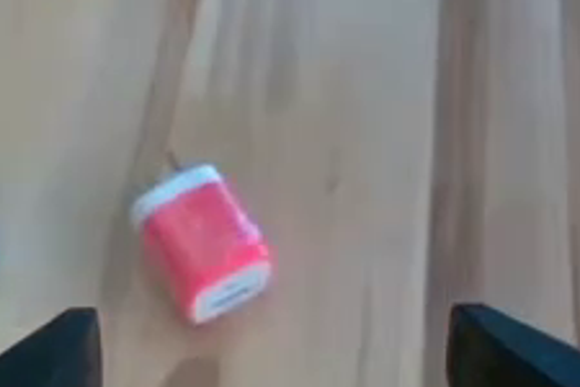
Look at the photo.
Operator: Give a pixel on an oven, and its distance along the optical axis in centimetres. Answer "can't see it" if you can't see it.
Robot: can't see it
